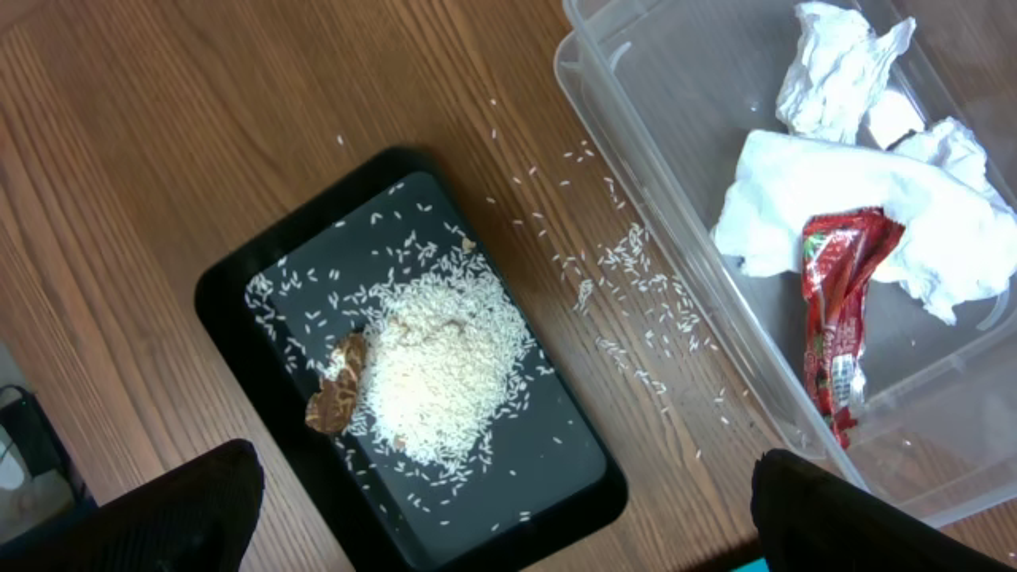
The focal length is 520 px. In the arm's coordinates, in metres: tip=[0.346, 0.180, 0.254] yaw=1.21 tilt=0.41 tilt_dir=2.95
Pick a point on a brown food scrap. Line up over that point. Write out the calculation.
Brown food scrap: pixel (334, 402)
Spot straight below the gripper: (535, 317)
Gap right in the picture ≈ -0.134 m
Gap up in the picture ≈ -0.059 m
Picture right, in the arm's axes = (cos(yaw), sin(yaw)) = (cos(1.21), sin(1.21)) = (0.353, 0.936)
Picture up, in the arm's axes = (-sin(yaw), cos(yaw)) = (-0.936, 0.353)
Move = gap right · picture right + gap up · picture up = -0.134 · (0.353, 0.936) + (-0.059) · (-0.936, 0.353) = (0.008, -0.146) m
Target = tip + move = (0.346, 0.180) + (0.008, -0.146) = (0.354, 0.034) m
Length of the move = √(0.008² + (-0.146)²) = 0.146 m
Lined up to begin with (within 0.02 m)? 0.146 ≥ 0.02, so no
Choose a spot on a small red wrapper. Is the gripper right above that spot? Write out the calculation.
Small red wrapper: pixel (849, 240)
Spot straight below the gripper: (535, 317)
Gap right in the picture ≈ 0.181 m
Gap up in the picture ≈ 0.052 m
Picture right, in the arm's axes = (cos(yaw), sin(yaw)) = (cos(1.21), sin(1.21)) = (0.353, 0.936)
Picture up, in the arm's axes = (-sin(yaw), cos(yaw)) = (-0.936, 0.353)
Move = gap right · picture right + gap up · picture up = 0.181 · (0.353, 0.936) + 0.052 · (-0.936, 0.353) = (0.015, 0.188) m
Target = tip + move = (0.346, 0.180) + (0.015, 0.188) = (0.361, 0.368) m
Length of the move = √(0.015² + 0.188²) = 0.189 m
Lined up (within 0.02 m)? 0.189 ≥ 0.02, so no
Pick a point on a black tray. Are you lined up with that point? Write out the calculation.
Black tray: pixel (552, 477)
Spot straight below the gripper: (535, 317)
Gap right in the picture ≈ 0.014 m
Gap up in the picture ≈ -0.112 m
Picture right, in the arm's axes = (cos(yaw), sin(yaw)) = (cos(1.21), sin(1.21)) = (0.353, 0.936)
Picture up, in the arm's axes = (-sin(yaw), cos(yaw)) = (-0.936, 0.353)
Move = gap right · picture right + gap up · picture up = 0.014 · (0.353, 0.936) + (-0.112) · (-0.936, 0.353) = (0.110, -0.026) m
Target = tip + move = (0.346, 0.180) + (0.110, -0.026) = (0.456, 0.154) m
Length of the move = √(0.110² + (-0.026)²) = 0.113 m
Lined up (within 0.02 m)? 0.113 ≥ 0.02, so no
